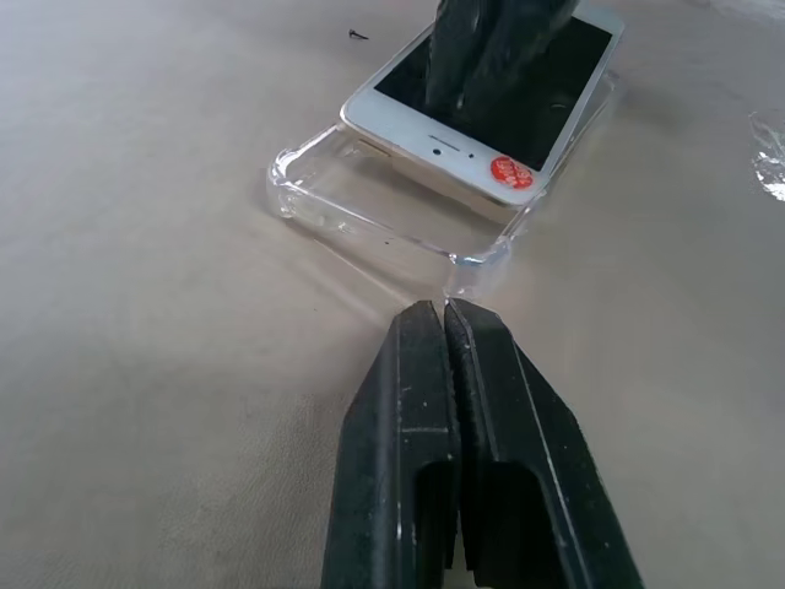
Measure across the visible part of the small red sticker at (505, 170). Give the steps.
Real size ≈ 1.1 cm
Endpoints: (492, 162), (530, 185)
Size in pixels = √((530 − 492)² + (185 − 162)²) = 44 px
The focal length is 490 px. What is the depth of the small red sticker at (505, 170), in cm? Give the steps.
Distance from the camera = focal length × real size / size in pixels = 490 × 1.1 / 44 = 12.2 cm
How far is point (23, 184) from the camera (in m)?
0.110
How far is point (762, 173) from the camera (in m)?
0.155
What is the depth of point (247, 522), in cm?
8.1
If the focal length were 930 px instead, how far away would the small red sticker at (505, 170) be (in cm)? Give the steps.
Distance from the camera = focal length × real size / size in pixels = 930 × 1.1 / 44 = 23.3 cm
